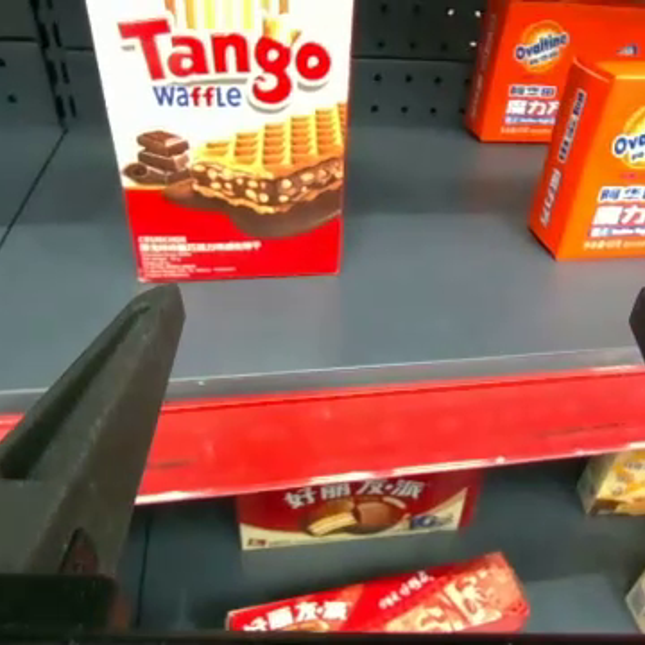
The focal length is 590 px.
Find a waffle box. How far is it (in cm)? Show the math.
Location: (230, 133)
Edge pixels: (113, 141), (346, 141)
Span in pixels = 346 - 113 = 233 px
True span ≈ 10.6 cm
Depth = focal length * true span / span in pixels = 590 * 10.6 / 233 = 26.8 cm
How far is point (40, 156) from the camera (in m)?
0.404
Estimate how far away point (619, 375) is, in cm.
27.7
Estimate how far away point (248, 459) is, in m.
0.249
